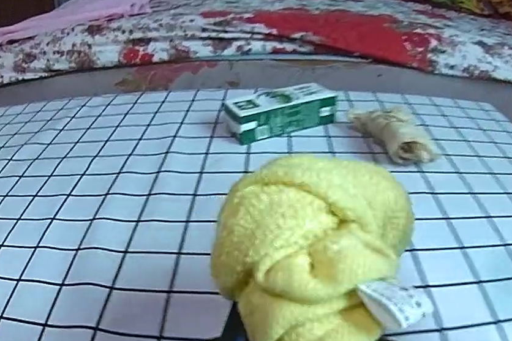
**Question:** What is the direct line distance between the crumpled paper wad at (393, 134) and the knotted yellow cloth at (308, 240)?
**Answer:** 0.311 meters

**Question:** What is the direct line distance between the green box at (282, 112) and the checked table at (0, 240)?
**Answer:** 0.330 meters

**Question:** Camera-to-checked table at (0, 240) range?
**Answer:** 0.272 meters

